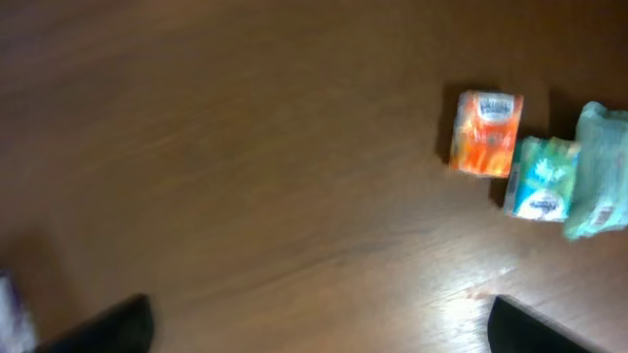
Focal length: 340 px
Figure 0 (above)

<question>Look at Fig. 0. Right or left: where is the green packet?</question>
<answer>right</answer>
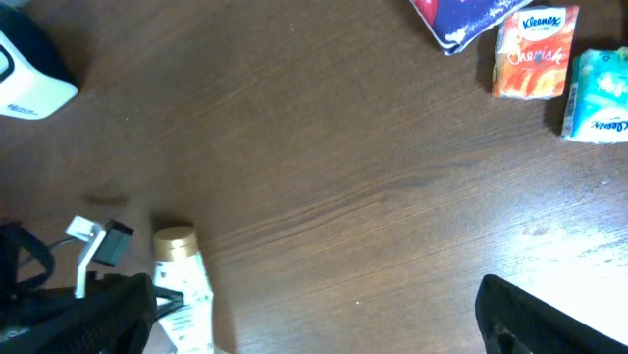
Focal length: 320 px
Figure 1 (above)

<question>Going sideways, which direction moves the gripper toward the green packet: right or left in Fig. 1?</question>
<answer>right</answer>
